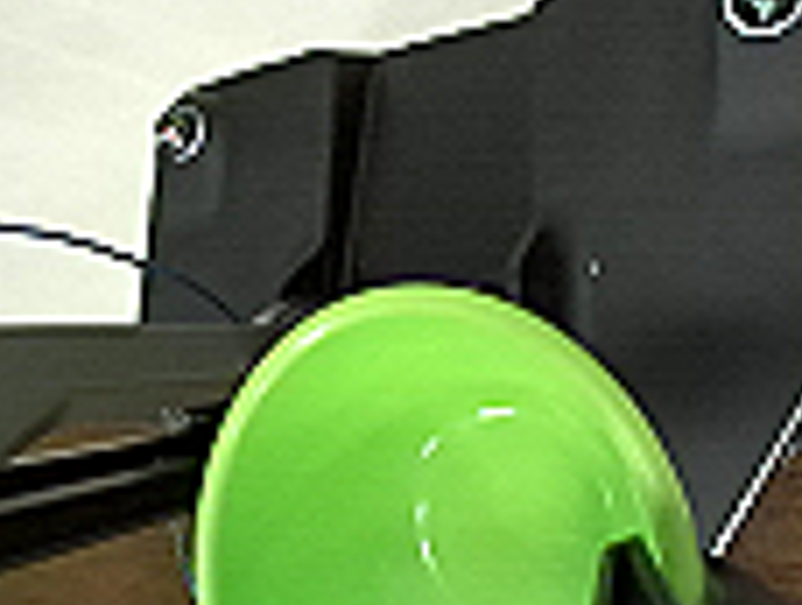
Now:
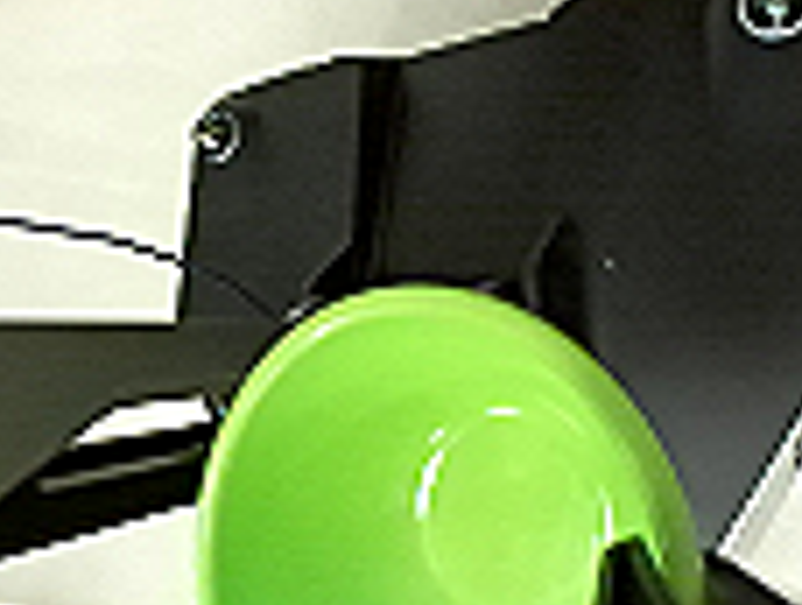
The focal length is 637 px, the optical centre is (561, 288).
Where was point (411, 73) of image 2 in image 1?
[388, 67]
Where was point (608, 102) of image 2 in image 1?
[591, 100]
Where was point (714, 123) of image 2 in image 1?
[700, 123]
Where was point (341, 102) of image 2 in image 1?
[314, 96]
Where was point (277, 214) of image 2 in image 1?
[245, 214]
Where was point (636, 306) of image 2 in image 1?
[621, 311]
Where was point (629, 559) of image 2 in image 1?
on the gripper
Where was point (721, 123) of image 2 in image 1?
[707, 123]
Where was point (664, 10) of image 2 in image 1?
[648, 6]
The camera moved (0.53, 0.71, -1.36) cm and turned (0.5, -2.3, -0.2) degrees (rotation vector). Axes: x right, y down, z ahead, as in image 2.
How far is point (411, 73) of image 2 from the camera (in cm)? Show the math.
In image 1: (388, 67)
Lens distortion: small
With the camera's turn undone = (388, 67) rotated by (-0.5, 2.3, 0.2) degrees = (416, 75)
Shift in x = 416 - 411 = 5 px, too small to triangulate
Depth by eye ≈ 61.6 cm
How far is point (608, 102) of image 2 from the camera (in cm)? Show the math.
In image 1: (591, 100)
Lens distortion: small
With the camera's turn undone = (591, 100) rotated by (-0.5, 2.3, 0.2) degrees = (617, 106)
Shift in x = 617 - 608 = 9 px, too small to triangulate
Depth by eye ≈ 46.7 cm
